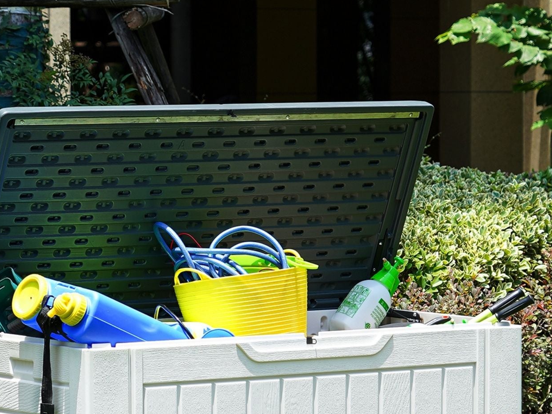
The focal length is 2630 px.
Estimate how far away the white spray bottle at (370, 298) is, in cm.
922.7
